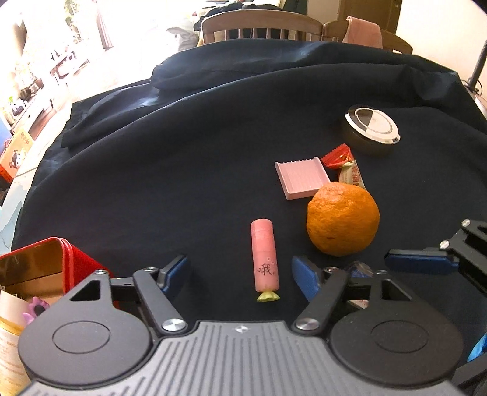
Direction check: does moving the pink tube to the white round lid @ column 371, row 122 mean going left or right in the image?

right

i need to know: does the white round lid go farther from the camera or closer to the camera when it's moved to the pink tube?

closer

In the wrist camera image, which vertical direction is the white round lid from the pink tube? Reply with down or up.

up

